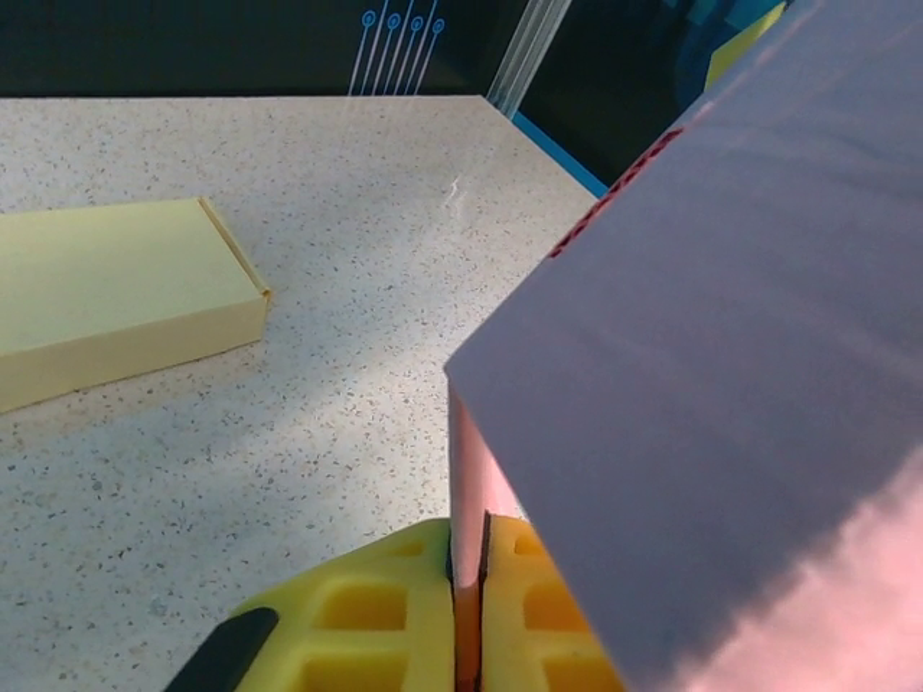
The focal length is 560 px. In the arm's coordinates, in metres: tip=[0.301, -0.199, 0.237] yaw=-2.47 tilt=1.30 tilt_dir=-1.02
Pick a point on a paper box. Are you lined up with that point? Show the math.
Paper box: pixel (120, 291)
Going straight down, the gripper lands at: (469, 551)
Offset right in the picture ≈ -0.142 m
Offset up in the picture ≈ 0.202 m
Picture right, in the arm's axes = (cos(yaw), sin(yaw)) = (cos(-2.47), sin(-2.47)) = (-0.783, -0.622)
Picture up, in the arm's axes = (-sin(yaw), cos(yaw)) = (0.622, -0.783)
Move = offset right × picture right + offset up × picture up = -0.142 × (-0.783, -0.622) + 0.202 × (0.622, -0.783) = (0.237, -0.070) m
New position = tip + move = (0.301, -0.199) + (0.237, -0.070) = (0.538, -0.269) m
Length of the move = √(0.237² + (-0.070)²) = 0.247 m
Lined up (within 0.02 m)? 0.247 ≥ 0.02, so no
